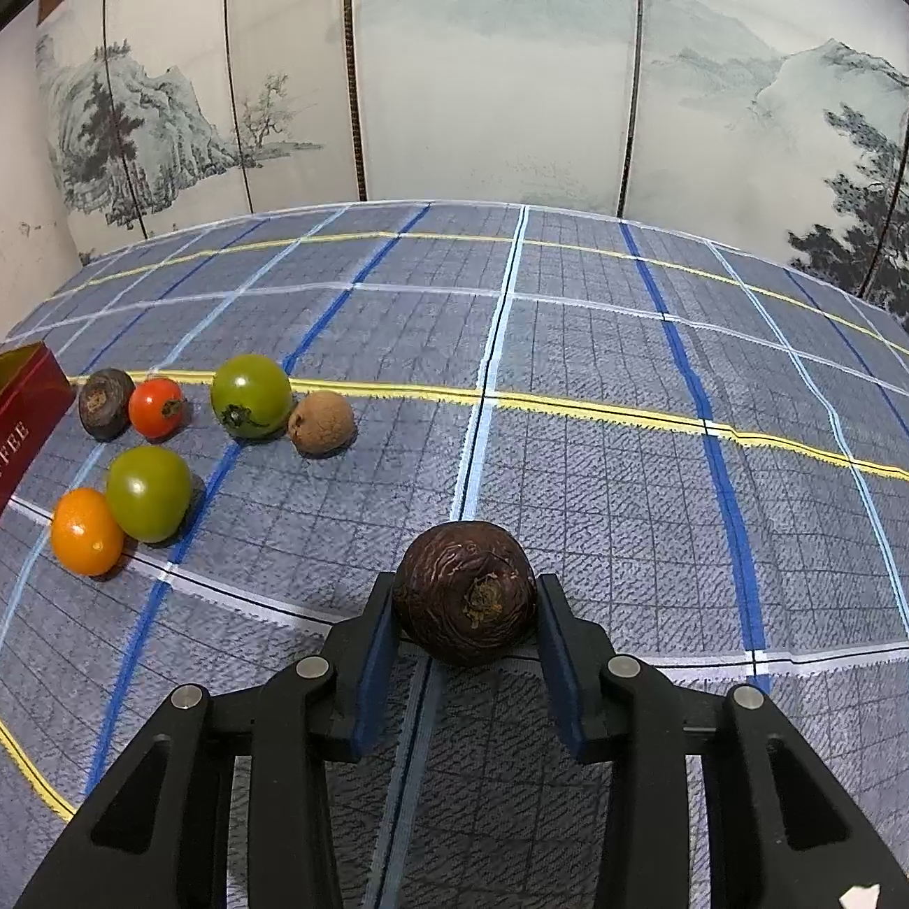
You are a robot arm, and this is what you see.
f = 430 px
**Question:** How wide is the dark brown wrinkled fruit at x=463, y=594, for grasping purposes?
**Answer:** 3.7 centimeters

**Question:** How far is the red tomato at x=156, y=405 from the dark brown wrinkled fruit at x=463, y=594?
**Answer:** 16.9 centimeters

